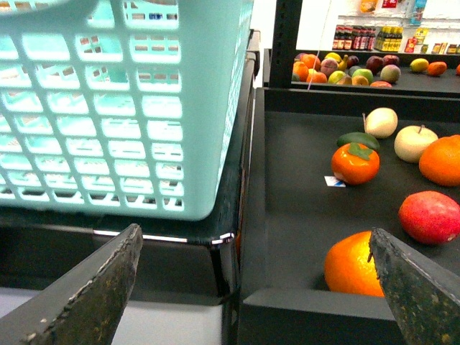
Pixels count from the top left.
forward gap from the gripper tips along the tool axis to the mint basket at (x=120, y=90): 7.5 cm
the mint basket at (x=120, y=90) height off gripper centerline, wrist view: up 3.3 cm
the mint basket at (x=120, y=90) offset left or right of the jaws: left 6.6 cm
